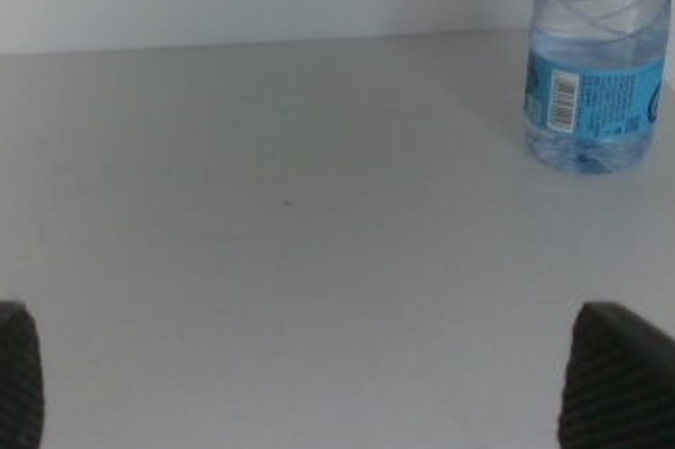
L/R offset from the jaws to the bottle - Right by 15 cm
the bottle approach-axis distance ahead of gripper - 30 cm
